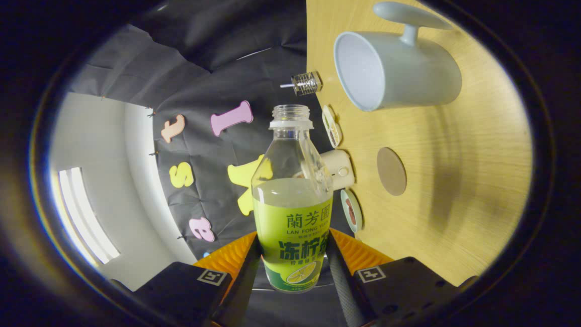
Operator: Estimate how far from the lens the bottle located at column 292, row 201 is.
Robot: 9.1cm
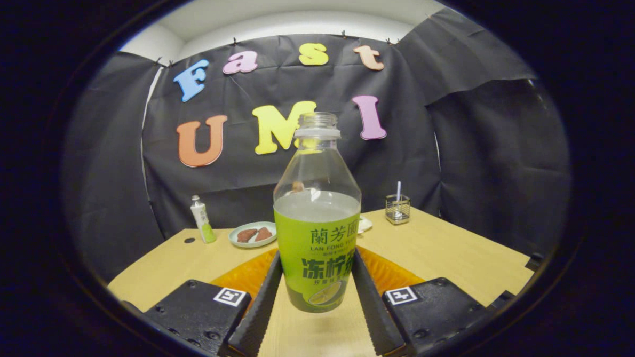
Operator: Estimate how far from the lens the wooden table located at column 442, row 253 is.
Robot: 29.7cm
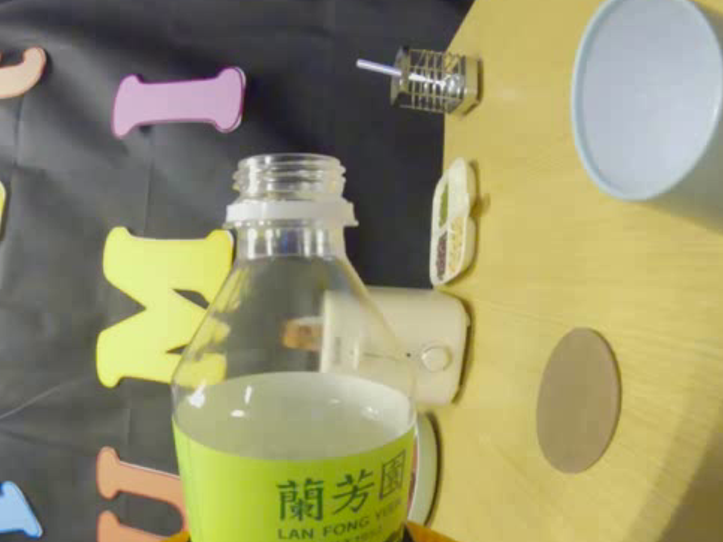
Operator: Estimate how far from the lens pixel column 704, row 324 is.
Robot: 18.0cm
